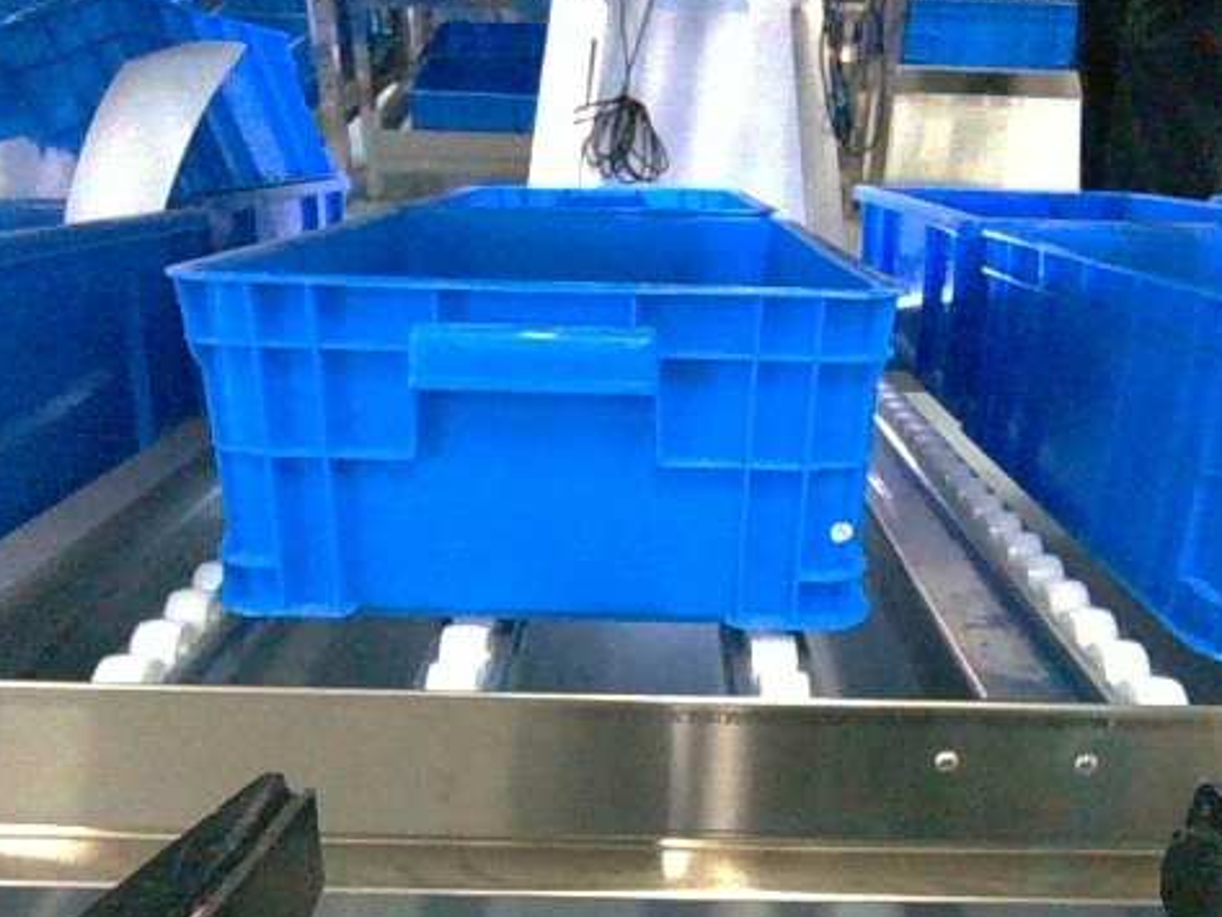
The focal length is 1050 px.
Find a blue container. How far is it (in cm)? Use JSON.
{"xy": [507, 414], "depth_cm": 45.5}
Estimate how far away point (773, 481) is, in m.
0.468
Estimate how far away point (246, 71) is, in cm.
103.9
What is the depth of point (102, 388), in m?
0.672
